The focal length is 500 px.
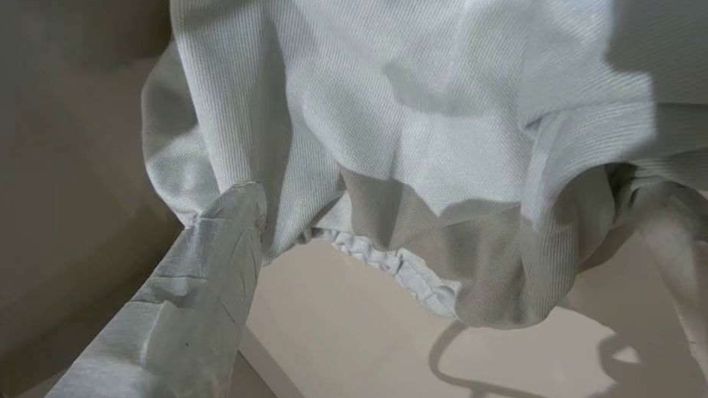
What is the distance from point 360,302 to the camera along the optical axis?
0.325 metres

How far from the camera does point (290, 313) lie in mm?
396

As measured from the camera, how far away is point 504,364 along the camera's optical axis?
26.1 centimetres

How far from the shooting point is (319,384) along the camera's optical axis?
422mm

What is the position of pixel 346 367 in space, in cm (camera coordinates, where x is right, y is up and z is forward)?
(-0.5, -12.9, 37.8)

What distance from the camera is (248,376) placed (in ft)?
1.606

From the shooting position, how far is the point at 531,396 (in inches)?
10.14

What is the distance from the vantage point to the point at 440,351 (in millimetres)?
294

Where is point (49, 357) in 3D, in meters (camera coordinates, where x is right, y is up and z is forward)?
(-0.241, -0.127, 0.415)

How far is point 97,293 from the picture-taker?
0.402 meters

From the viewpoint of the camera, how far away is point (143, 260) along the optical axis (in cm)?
40.0

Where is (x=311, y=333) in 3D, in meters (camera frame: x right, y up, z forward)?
(-0.033, -0.106, 0.391)

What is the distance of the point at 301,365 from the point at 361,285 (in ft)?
0.493
